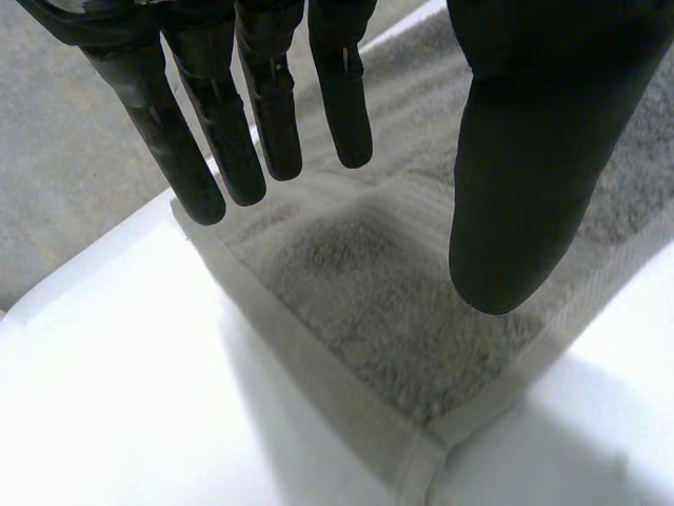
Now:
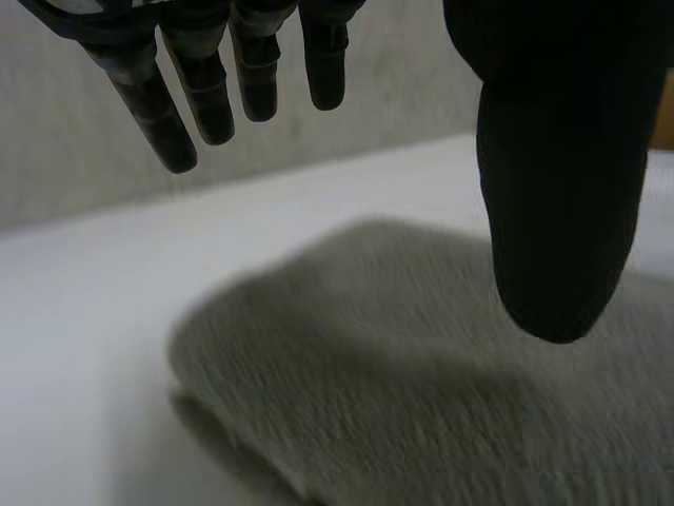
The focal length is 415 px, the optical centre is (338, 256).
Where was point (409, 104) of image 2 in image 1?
out of view
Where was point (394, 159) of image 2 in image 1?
out of view
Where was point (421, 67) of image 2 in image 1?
out of view
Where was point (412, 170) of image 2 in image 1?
out of view
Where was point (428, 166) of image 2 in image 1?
out of view
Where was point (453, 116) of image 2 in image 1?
out of view
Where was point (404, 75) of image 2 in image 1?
out of view
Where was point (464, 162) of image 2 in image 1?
out of view
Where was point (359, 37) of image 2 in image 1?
out of view
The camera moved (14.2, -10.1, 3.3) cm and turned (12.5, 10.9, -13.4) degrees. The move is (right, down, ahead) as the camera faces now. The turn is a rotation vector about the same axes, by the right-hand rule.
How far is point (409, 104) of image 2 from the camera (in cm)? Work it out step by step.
Match in image 1: out of view, so can't triangulate
Depth by eye ~ 81.2 cm
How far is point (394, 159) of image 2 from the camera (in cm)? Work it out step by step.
Match in image 1: out of view, so can't triangulate
Depth by eye ~ 74.5 cm
